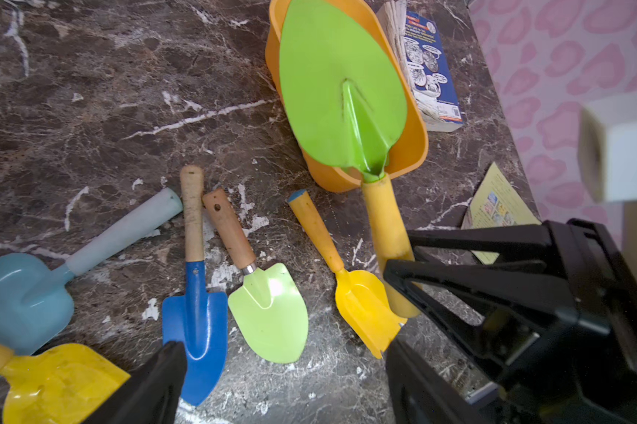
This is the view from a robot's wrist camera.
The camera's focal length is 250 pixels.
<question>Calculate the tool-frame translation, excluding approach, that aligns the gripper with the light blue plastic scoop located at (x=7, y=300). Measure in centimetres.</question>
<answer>22.1 to the left / 5.9 down</answer>
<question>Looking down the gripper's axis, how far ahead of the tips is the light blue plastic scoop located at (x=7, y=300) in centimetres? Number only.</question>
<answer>8.5</answer>
